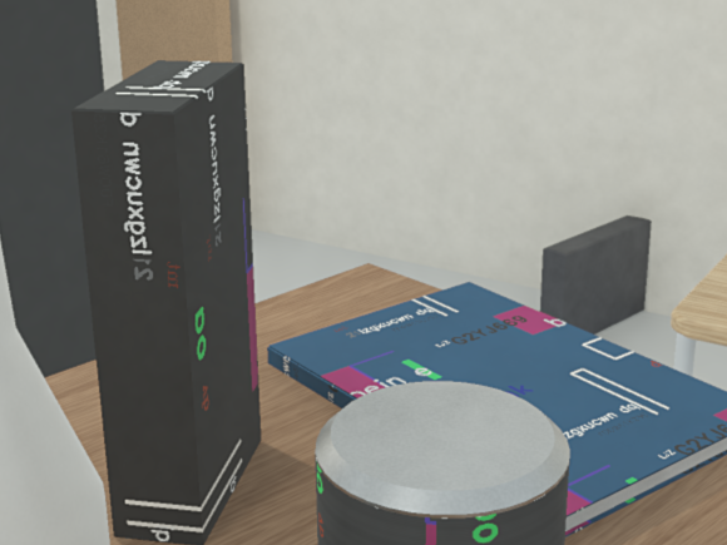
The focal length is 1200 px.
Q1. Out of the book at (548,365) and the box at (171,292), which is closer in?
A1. The box

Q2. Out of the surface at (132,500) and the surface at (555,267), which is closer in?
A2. The surface at (132,500)

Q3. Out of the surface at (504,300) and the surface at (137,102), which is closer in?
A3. The surface at (137,102)

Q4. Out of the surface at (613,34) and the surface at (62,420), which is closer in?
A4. The surface at (62,420)

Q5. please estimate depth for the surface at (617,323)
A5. Approximately 285.3 cm

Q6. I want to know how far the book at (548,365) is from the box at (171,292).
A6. Approximately 23.5 cm

